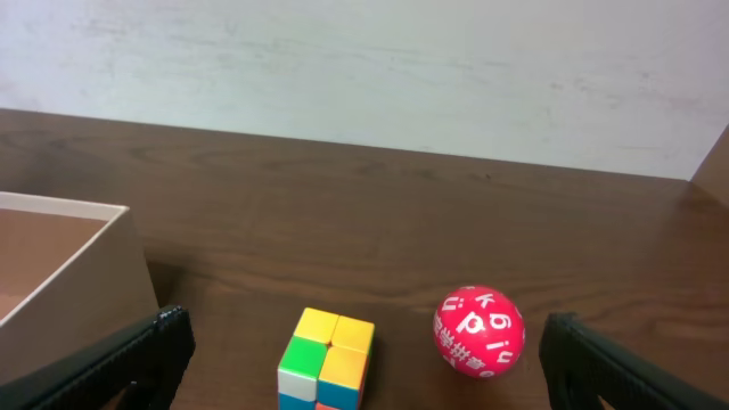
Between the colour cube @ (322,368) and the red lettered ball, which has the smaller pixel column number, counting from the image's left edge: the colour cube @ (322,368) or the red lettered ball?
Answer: the colour cube
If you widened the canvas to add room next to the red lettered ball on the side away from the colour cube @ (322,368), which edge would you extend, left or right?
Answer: right
